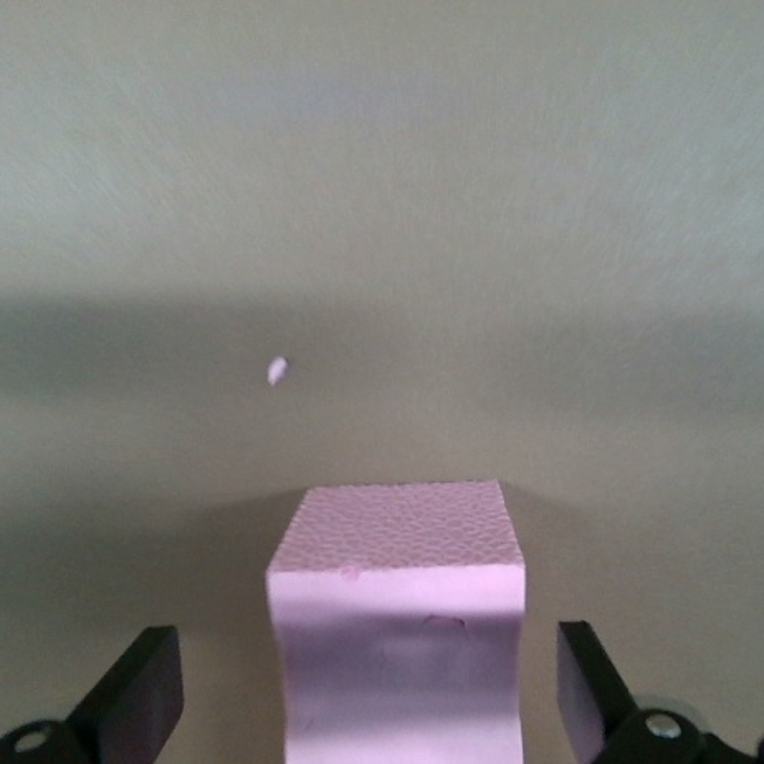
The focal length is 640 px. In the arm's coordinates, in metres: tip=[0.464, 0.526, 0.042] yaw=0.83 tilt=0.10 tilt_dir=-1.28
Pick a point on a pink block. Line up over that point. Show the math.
Pink block: at (394, 579)
Going straight down, the gripper lands at: (372, 632)
Offset right in the image ≈ 0.008 m
Offset up in the image ≈ 0.026 m
Image right, in the arm's axes = (cos(yaw), sin(yaw)) = (cos(0.83), sin(0.83)) = (0.675, 0.738)
Image up, in the arm's axes = (-sin(yaw), cos(yaw)) = (-0.738, 0.675)
Move = offset right · image right + offset up · image up = 0.008 · (0.675, 0.738) + 0.026 · (-0.738, 0.675) = (-0.014, 0.023) m
Target = tip + move = (0.464, 0.526) + (-0.014, 0.023) = (0.450, 0.549) m
Length of the move = √((-0.014)² + 0.023²) = 0.027 m
Already lined up (within 0.02 m)? 0.027 ≥ 0.02, so no
